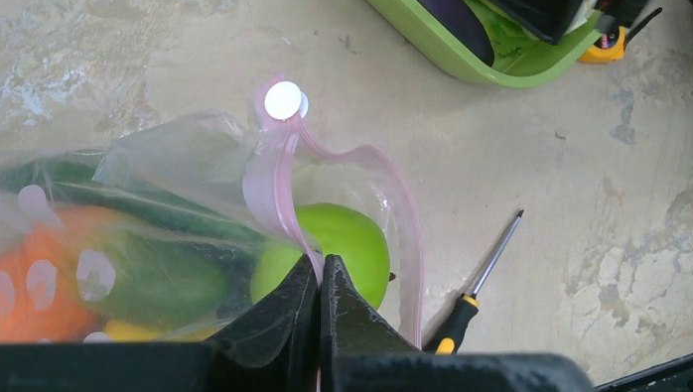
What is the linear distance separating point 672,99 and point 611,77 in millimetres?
82

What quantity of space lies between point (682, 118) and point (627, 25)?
0.35 m

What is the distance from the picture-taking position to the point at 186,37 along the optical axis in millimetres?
341

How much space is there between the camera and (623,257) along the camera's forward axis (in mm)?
440

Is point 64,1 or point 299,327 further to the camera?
point 64,1

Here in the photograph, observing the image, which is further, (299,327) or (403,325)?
(403,325)

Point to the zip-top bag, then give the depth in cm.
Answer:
[167, 153], 32.5 cm

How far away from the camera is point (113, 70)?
0.33 meters

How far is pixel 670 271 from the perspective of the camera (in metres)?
0.45

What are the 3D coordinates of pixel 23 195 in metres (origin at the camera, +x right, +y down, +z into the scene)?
(-0.237, -0.001, 0.309)

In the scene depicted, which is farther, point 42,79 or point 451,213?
point 451,213

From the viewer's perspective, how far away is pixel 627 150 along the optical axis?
44.1 centimetres

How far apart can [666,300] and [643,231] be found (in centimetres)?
7.9

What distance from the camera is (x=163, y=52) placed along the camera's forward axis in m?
0.34

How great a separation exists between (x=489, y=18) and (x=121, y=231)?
0.35m

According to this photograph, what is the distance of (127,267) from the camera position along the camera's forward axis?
25.5cm

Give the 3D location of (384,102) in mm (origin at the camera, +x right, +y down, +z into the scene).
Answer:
(34, -83, 380)

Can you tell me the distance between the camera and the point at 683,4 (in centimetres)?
45.7
